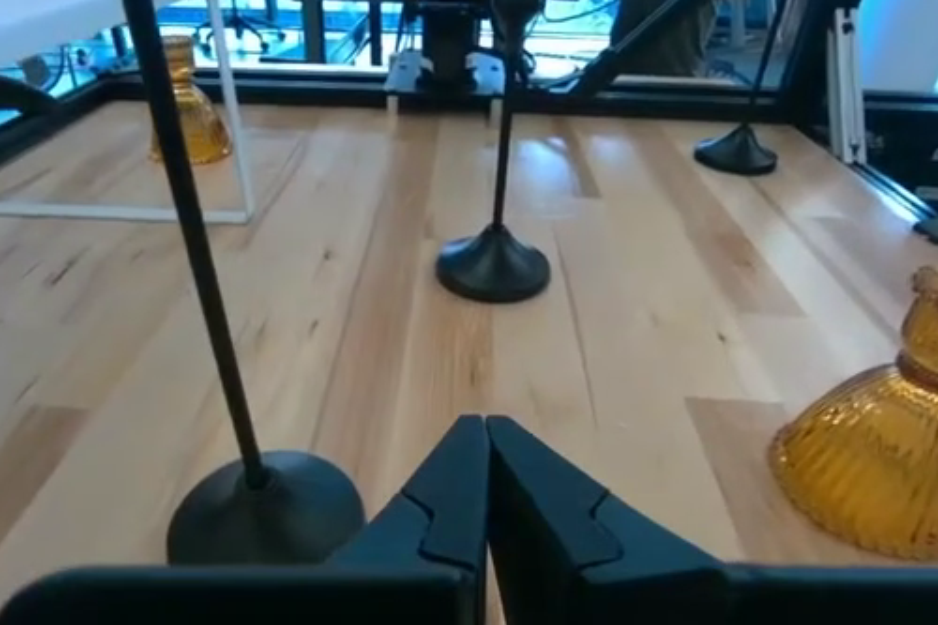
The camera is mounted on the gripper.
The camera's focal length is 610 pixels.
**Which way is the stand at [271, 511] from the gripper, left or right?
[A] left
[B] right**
A

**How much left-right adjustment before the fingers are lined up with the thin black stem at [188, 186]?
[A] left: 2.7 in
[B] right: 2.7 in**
A

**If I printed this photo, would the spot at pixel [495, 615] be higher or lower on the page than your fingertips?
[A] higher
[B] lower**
B

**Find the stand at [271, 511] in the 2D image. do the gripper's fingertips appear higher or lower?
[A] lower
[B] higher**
B

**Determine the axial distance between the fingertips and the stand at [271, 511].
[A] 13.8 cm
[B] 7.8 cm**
B

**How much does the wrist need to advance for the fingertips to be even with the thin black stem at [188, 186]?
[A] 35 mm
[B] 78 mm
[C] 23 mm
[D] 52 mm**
D

